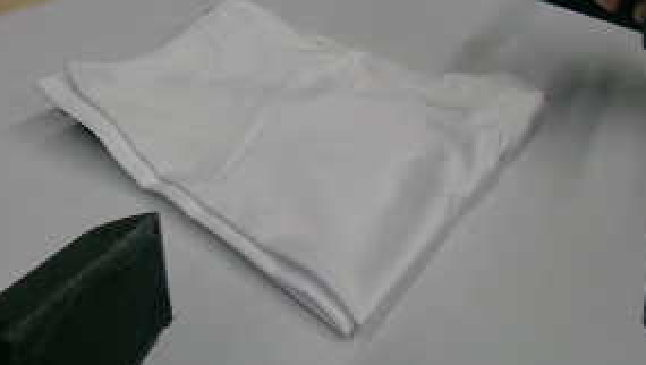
Prompt: The spot at pixel column 493, row 261 from the spot at pixel column 164, row 189, distance?
[A] 7 inches
[B] 11 inches
Response: [A]

Prompt: Determine whether the spot at pixel column 434, row 64 is located at a distance greater than 12 inches from the camera.
[A] Yes
[B] No
Response: [A]

Prompt: The spot at pixel column 440, row 311 is how far from the camera?
[A] 5 inches
[B] 3 inches
[C] 9 inches
Response: [C]

Prompt: closer one? the spot at pixel column 520, row 103 / the spot at pixel column 493, row 261
[A] the spot at pixel column 520, row 103
[B] the spot at pixel column 493, row 261
Response: [B]

Prompt: Length of the straight line joining the spot at pixel column 440, row 311 and the spot at pixel column 434, row 64?
[A] 9 inches
[B] 18 inches
[C] 5 inches
[D] 34 inches
Response: [A]

Prompt: Estimate the distance between the camera and the spot at pixel column 164, row 189.
[A] 22 inches
[B] 48 inches
[C] 10 inches
[D] 5 inches
Response: [C]

